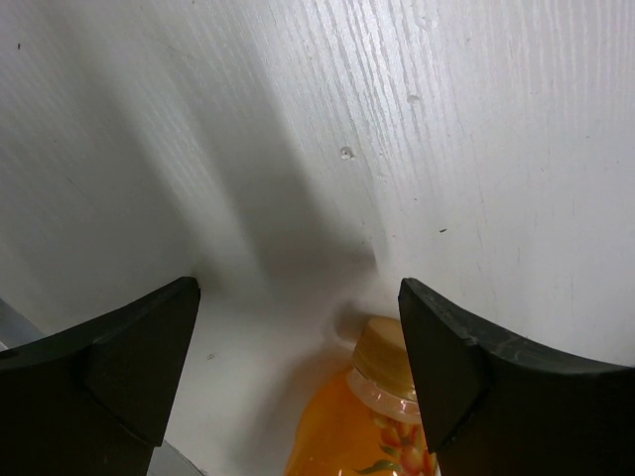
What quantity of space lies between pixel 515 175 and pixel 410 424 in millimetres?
110

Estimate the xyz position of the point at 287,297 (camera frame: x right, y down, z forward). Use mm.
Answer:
(-10, 24, 164)

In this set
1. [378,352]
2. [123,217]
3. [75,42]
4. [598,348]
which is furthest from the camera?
[598,348]

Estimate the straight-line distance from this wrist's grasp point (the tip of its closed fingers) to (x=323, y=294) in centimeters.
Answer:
2.2

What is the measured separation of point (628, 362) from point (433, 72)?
24.1 cm

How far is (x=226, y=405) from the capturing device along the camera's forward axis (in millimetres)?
188

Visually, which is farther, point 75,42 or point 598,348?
point 598,348

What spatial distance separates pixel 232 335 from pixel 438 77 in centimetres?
12.8

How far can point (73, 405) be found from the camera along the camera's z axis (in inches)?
2.92

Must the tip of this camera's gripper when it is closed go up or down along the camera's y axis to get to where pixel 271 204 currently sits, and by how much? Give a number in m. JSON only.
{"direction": "up", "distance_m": 0.030}

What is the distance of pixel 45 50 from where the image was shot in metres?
0.105

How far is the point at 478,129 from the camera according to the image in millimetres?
145

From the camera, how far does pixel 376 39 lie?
0.400 feet

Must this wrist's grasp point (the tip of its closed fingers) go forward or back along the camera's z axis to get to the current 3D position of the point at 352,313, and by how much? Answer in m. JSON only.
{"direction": "forward", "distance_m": 0.027}

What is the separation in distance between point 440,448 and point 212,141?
0.112m

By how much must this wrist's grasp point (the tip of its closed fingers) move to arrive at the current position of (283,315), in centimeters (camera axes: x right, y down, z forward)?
(-0.6, 1.5, 1.9)

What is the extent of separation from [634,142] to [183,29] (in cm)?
18.2

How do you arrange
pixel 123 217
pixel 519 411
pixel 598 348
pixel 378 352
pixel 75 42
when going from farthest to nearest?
pixel 598 348
pixel 378 352
pixel 123 217
pixel 75 42
pixel 519 411

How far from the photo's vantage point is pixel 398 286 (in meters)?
0.174

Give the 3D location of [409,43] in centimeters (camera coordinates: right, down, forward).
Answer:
(3.2, -6.4, 12.5)

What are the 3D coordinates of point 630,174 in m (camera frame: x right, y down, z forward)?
(0.142, -0.030, 0.171)

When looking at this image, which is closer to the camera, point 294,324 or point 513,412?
point 513,412

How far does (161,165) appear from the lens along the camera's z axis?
5.00 inches

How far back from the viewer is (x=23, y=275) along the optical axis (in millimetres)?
134

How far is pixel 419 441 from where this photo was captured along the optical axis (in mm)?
154

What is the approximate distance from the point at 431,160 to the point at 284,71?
0.209 feet

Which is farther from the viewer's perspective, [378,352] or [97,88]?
[378,352]
